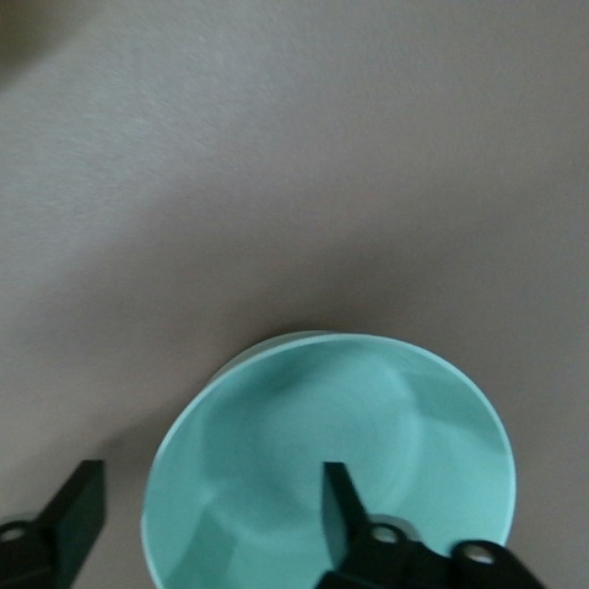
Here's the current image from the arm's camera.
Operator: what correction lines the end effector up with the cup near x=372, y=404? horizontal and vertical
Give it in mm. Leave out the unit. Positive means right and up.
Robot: [60, 20]
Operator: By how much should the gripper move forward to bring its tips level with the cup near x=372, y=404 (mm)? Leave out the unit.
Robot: 22
